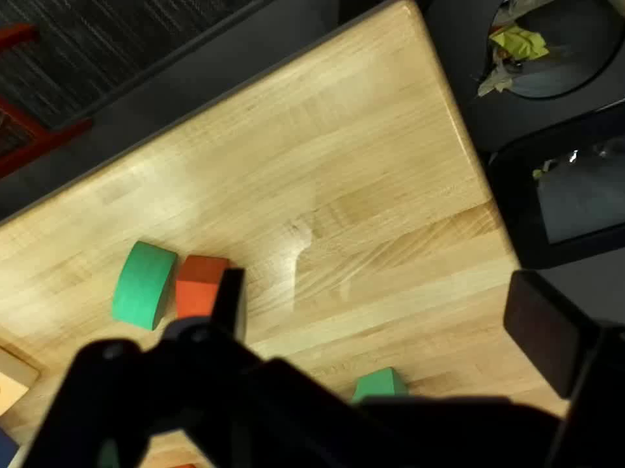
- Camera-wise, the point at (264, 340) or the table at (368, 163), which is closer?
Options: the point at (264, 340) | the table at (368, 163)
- the table at (368, 163)
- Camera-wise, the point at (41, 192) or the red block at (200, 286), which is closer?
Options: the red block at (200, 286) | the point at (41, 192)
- the red block at (200, 286)
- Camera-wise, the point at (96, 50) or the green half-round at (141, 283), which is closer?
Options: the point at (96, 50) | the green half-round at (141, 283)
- the green half-round at (141, 283)
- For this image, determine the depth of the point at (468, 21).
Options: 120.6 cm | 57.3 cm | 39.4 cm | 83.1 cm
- 83.1 cm
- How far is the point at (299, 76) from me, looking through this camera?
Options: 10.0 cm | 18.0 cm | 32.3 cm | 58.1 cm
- 32.3 cm
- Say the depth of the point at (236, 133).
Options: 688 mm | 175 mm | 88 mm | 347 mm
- 347 mm
